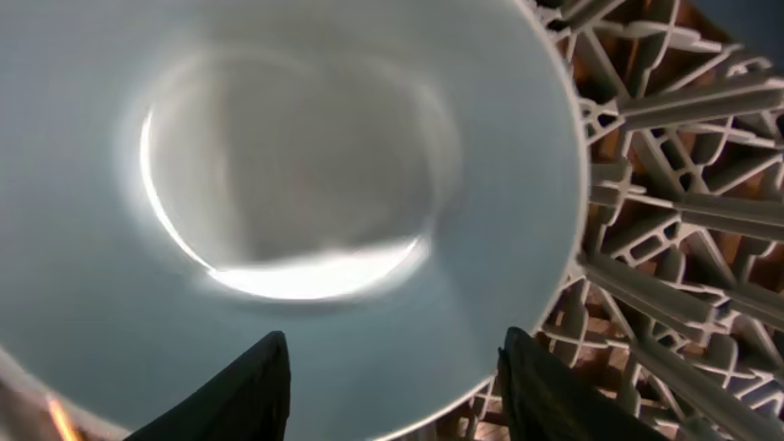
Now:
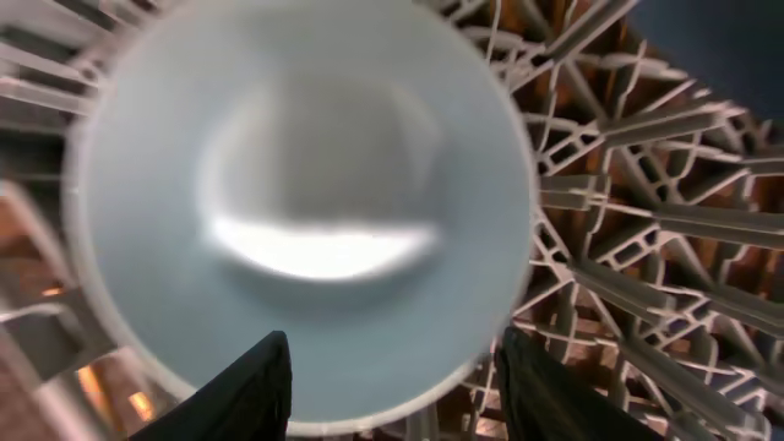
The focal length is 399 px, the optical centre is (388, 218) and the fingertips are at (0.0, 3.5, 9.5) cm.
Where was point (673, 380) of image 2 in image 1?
[687, 383]
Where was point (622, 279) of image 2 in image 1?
[638, 277]
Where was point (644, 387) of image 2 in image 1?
[655, 389]
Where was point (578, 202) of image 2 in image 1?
[611, 198]
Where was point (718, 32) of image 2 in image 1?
out of view
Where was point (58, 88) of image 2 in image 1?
out of view
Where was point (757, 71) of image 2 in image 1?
out of view
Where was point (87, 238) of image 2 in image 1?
out of view
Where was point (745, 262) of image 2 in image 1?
[770, 258]
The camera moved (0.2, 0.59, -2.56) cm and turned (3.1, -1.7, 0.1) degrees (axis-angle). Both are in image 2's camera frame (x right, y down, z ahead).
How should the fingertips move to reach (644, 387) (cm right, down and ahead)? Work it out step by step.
In image 1: (655, 389)
Lens distortion: small
Corrected for the turn = (655, 389) rotated by (-3.1, 1.7, -0.1) degrees = (680, 419)
Shift in x = 680 - 644 = 36 px
Pixels from centre = 680 - 388 = 292 px
Depth = (focal length · move right - pixels from centre · move ahead) / shift = (399 · 0.2 - 292 · (-2.56)) / 36 = (79.8 - (-747.52)) / 36 = 827.32 / 36 = 23.0 cm
Right of the camera ≈ 15.0 cm
Down from the camera ≈ 9.9 cm
From the fingertips = (right, down, depth) - fingertips = (15.0, 9.9, 23.0) - (0.0, 3.5, 9.5) = (15.0, 6.4, 13.5) cm
Between the fingers? no
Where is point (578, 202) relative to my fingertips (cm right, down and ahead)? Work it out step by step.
In image 1: (611, 198)
Lens distortion: small
Corrected for the turn = (611, 198) rotated by (-3.1, 1.7, -0.1) degrees = (626, 219)
Shift in x = 626 - 578 = 48 px
Pixels from centre = 626 - 388 = 238 px
Depth = (focal length · move right - pixels from centre · move ahead) / shift = (399 · 0.2 - 238 · (-2.56)) / 48 = (79.8 - (-609.28)) / 48 = 689.08 / 48 = 14.4 cm
Right of the camera = (x - centre x) · depth / focal length = (578 - 388) · 14.4 / 399 = 6.9 cm
Down from the camera = (y - centre y) · depth / focal length = (202 - 218) · 14.4 / 399 = -0.6 cm
From the fingertips = (right, down, depth) - fingertips = (6.9, -0.6, 14.4) - (0.0, 3.5, 9.5) = (6.9, -4.1, 4.9) cm
Between the fingers? no
